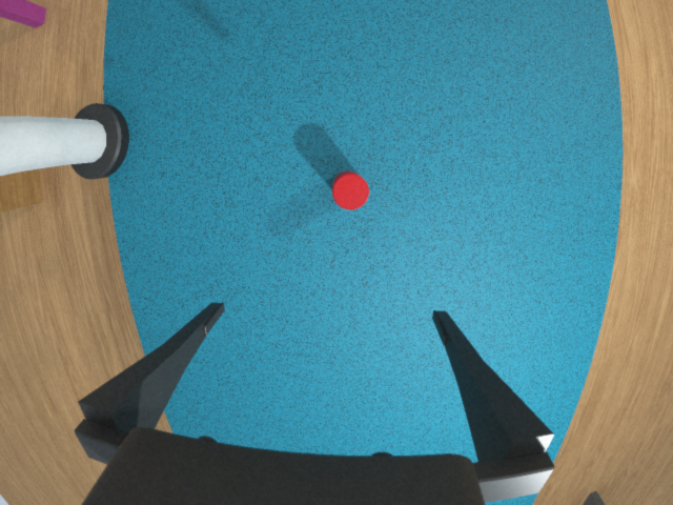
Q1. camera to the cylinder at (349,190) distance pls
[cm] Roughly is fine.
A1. 29 centimetres

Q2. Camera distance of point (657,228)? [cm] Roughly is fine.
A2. 126 centimetres

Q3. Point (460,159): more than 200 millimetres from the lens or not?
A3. yes

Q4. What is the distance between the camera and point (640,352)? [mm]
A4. 1456 millimetres

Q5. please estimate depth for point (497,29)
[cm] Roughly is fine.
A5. 31 centimetres

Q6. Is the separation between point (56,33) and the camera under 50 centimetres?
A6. no

